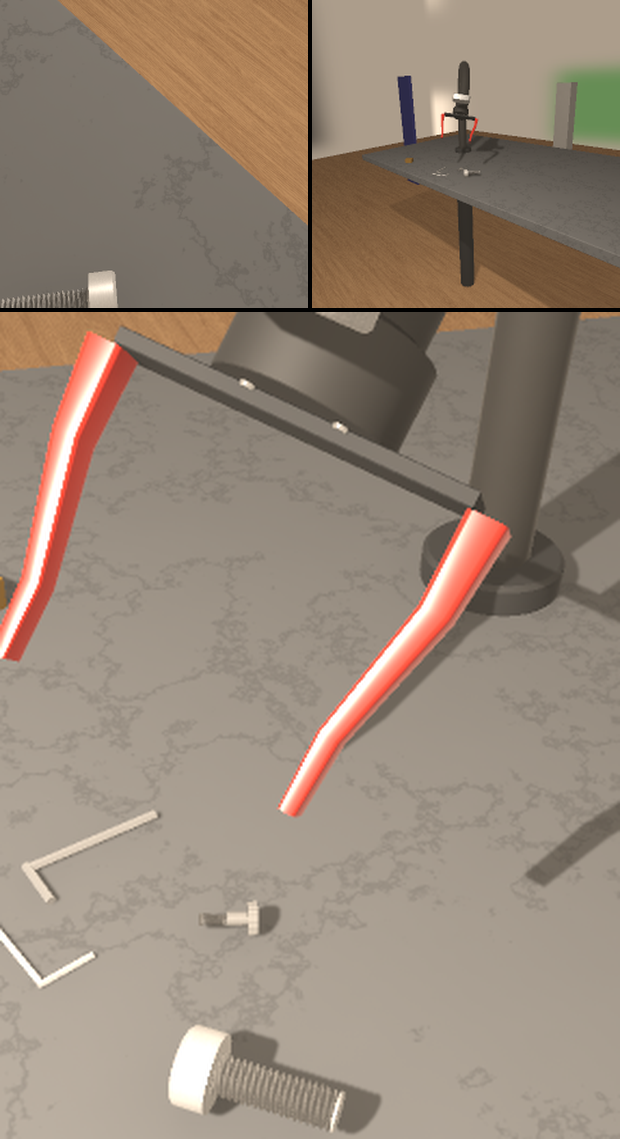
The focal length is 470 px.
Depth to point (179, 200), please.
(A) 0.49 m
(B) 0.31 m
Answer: (B) 0.31 m
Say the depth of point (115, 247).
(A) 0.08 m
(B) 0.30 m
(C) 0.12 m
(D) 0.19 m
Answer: (B) 0.30 m
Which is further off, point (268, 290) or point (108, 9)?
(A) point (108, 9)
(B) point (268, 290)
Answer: (A) point (108, 9)
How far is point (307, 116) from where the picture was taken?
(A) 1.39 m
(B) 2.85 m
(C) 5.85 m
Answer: (A) 1.39 m
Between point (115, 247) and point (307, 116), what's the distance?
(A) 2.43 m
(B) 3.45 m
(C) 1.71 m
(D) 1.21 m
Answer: (D) 1.21 m
